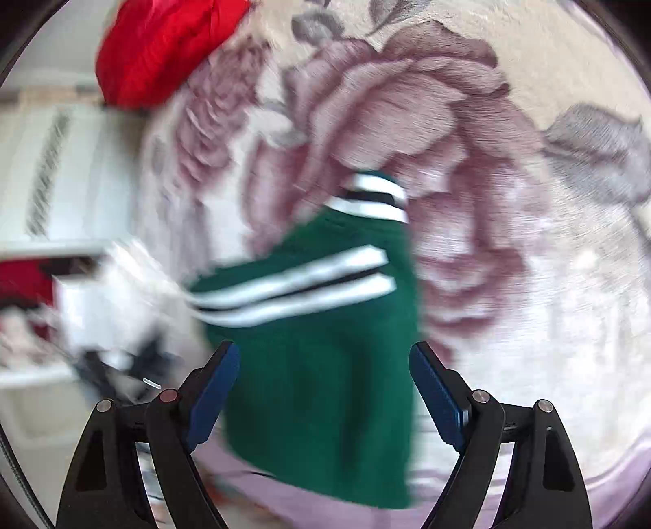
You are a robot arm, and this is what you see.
> Relative to the camera, is point (274, 224) nearer than point (514, 398)?
no
> Which is further off, point (416, 126) or point (270, 200)?
point (270, 200)
> Can you tell how far point (238, 165) is from the camera, in inches?
roughly 13.5 inches
